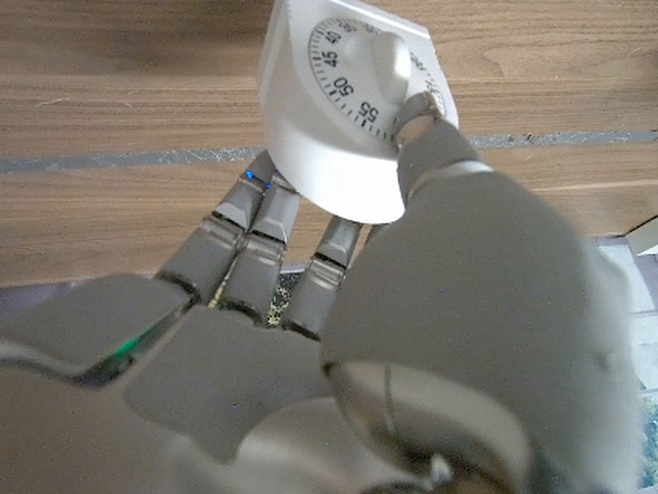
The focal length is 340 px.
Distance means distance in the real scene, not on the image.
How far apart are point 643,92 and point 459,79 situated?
0.221 metres

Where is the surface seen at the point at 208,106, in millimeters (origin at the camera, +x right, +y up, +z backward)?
(-103, 110, -291)

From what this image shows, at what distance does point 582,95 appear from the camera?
36.6 cm

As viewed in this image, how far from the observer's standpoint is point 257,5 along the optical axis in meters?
0.236

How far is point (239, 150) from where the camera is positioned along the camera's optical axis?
1.113 feet

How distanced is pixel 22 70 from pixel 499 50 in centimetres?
37.0

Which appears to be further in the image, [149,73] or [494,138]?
[494,138]

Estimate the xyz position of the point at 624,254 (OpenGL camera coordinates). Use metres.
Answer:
(0.590, -0.015, -0.710)

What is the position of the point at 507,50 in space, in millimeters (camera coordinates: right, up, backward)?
(151, 155, -304)

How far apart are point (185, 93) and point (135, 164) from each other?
96 mm

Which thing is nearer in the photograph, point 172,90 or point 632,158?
point 172,90

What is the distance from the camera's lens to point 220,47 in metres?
0.254

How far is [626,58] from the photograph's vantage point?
0.337 meters

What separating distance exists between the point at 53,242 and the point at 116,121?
20.8 cm

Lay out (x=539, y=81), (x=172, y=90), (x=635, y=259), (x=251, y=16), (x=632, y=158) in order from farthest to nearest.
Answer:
(x=635, y=259)
(x=632, y=158)
(x=539, y=81)
(x=172, y=90)
(x=251, y=16)

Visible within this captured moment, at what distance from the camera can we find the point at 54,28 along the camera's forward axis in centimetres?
22.2

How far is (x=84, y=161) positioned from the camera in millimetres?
313

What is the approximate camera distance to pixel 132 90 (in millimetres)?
268

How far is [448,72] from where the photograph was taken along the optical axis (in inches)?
12.26

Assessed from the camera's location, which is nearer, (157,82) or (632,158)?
(157,82)

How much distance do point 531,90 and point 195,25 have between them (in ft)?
1.019

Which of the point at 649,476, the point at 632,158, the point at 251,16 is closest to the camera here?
the point at 251,16

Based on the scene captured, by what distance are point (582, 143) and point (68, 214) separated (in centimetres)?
60.5
